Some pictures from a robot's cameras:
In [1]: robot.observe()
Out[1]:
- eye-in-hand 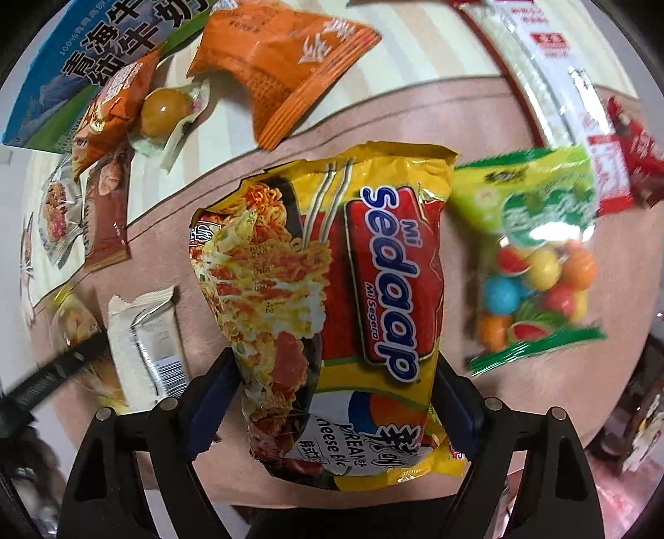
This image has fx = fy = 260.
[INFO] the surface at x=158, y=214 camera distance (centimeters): 13
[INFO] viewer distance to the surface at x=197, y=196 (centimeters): 13
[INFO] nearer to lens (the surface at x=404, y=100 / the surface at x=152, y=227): surface at x=404, y=100
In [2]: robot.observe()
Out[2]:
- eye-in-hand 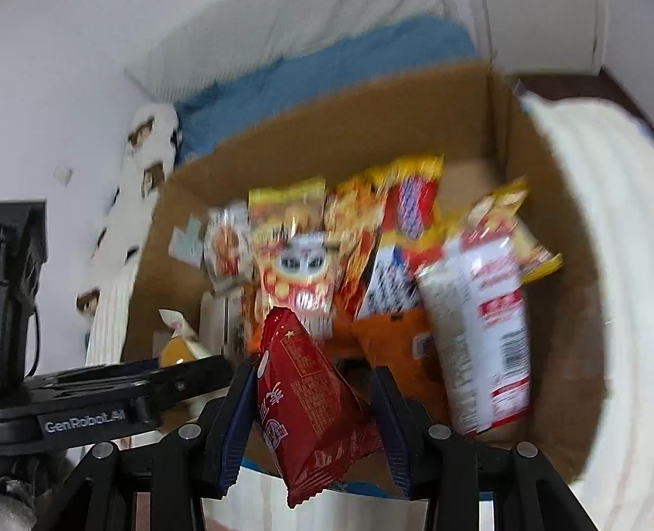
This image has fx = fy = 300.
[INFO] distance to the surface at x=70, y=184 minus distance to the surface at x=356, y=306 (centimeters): 72
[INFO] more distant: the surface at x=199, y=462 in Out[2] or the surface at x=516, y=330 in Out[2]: surface at x=516, y=330 in Out[2]
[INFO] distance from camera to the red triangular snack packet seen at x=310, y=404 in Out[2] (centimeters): 10
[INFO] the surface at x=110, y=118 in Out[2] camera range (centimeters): 116
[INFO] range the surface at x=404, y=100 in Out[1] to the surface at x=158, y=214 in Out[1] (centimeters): 16
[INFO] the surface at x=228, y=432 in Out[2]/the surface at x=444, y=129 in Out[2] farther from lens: surface at x=444, y=129 in Out[2]
